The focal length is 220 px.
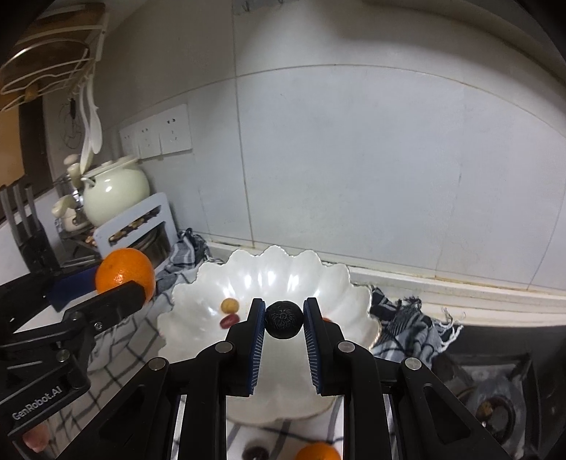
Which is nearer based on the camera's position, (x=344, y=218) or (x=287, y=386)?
(x=287, y=386)

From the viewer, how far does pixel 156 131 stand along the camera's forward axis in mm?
377

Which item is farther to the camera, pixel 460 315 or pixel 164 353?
pixel 460 315

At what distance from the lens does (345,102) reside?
254mm

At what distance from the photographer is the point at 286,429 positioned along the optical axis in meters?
0.175

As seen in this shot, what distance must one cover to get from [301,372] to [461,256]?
30.5cm

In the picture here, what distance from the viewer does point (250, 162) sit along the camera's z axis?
347mm

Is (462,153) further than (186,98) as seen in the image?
No

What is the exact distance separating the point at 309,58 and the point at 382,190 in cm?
21.2

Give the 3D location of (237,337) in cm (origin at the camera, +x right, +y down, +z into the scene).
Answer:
(-1.9, 4.4, 8.4)

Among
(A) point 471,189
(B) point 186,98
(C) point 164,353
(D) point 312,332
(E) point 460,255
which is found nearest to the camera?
(D) point 312,332

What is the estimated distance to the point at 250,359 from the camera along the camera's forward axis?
2.82 inches

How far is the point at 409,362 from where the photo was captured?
2.40 inches

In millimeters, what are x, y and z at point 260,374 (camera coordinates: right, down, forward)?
(-29, 181, 239)

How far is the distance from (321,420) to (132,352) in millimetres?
295

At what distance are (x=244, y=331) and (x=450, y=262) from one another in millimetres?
357

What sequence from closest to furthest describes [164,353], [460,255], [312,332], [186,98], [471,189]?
[312,332] < [164,353] < [471,189] < [460,255] < [186,98]

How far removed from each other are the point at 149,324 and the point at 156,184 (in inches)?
12.15

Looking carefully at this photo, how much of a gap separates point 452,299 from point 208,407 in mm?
417

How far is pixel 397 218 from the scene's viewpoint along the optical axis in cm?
30.1

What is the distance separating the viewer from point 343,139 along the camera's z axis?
280 mm

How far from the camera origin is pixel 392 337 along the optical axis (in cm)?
25.4

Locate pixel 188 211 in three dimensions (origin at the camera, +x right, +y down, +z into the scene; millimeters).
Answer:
(-204, -42, 453)
